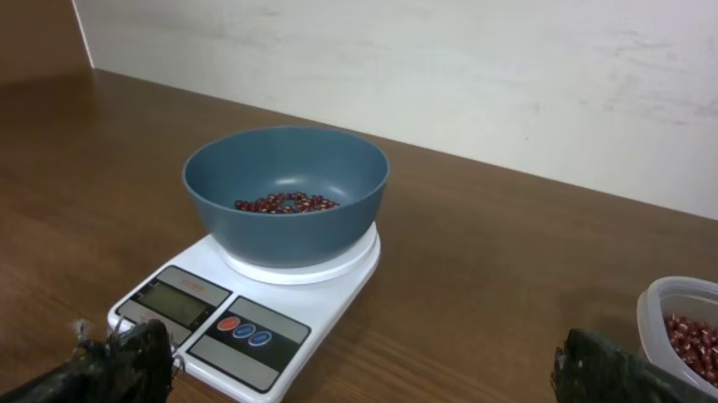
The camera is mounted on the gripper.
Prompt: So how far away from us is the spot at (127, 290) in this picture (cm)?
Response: around 34.8cm

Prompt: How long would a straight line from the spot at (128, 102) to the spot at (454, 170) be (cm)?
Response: around 61.7cm

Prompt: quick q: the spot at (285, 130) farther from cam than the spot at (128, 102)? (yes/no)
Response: no

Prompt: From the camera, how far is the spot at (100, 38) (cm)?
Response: around 90.6cm

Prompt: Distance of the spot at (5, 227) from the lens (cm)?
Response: around 41.6cm

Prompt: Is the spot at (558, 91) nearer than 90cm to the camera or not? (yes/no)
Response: yes

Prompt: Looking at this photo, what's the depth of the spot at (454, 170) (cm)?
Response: around 58.8cm

